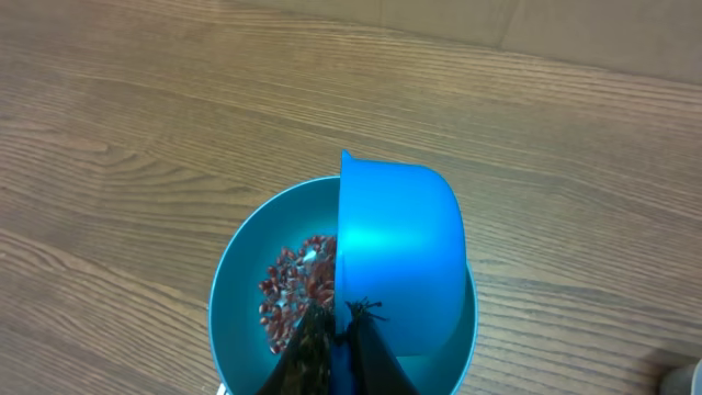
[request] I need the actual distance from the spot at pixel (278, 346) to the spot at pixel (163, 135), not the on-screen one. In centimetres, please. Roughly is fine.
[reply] 28 cm
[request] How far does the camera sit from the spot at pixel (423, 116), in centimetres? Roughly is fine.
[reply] 39 cm
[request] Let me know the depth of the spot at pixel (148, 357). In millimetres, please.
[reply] 310 mm
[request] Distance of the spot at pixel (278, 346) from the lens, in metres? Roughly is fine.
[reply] 0.26 m
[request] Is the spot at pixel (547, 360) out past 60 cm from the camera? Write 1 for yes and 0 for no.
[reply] 0
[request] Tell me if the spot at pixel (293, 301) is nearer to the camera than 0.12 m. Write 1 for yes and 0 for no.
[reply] 0
